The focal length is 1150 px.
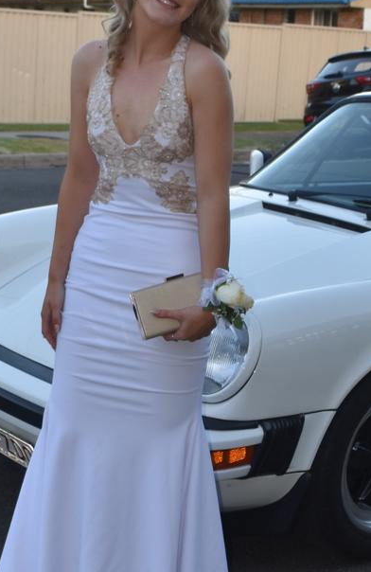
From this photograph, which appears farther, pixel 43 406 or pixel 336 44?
pixel 336 44

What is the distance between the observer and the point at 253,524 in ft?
11.3

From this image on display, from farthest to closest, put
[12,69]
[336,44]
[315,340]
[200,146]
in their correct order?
[336,44] > [12,69] > [315,340] > [200,146]

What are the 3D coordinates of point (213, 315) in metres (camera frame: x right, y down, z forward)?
(0.07, 0.07, 2.76)

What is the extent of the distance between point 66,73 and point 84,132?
2092cm

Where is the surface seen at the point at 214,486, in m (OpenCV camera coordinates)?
(0.07, 0.51, 2.93)

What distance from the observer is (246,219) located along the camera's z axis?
4501mm

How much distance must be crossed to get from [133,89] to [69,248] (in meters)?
0.50

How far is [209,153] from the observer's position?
2.78 meters

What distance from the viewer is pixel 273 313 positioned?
334 cm

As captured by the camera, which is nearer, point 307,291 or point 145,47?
point 145,47

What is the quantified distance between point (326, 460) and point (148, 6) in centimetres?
145

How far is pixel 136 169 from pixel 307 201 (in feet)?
6.39

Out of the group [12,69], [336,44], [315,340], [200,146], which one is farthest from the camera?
[336,44]

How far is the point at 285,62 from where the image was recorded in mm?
27446

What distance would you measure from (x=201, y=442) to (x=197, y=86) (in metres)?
0.89

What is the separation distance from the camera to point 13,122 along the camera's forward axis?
74.6ft

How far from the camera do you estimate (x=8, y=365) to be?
145 inches

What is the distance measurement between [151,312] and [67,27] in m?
21.3

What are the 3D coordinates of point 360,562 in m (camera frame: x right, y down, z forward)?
(0.57, 0.91, 3.76)

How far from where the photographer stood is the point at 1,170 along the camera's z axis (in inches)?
607

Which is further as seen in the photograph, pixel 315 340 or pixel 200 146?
pixel 315 340

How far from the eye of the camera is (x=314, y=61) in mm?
28107
